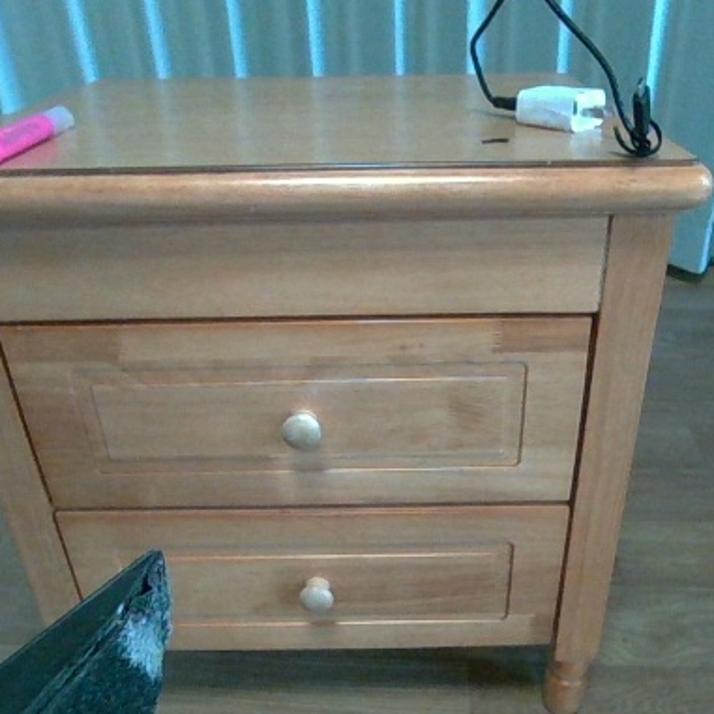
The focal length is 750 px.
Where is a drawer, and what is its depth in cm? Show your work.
Location: (463, 576)
Endpoints: (80, 581), (560, 575)
Size in the image = sqrt((560 - 80)**2 + (581 - 575)**2) = 480 px
Real size ~ 36.4 cm
Distance = focal length * real size / size in the image = 750 * 36.4 / 480 = 56.9 cm
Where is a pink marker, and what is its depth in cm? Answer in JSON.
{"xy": [21, 135], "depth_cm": 44.4}
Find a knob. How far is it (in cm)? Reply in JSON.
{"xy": [300, 430], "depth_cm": 47.3}
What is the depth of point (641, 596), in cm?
78.8
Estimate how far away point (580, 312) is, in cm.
45.0
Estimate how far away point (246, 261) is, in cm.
43.2
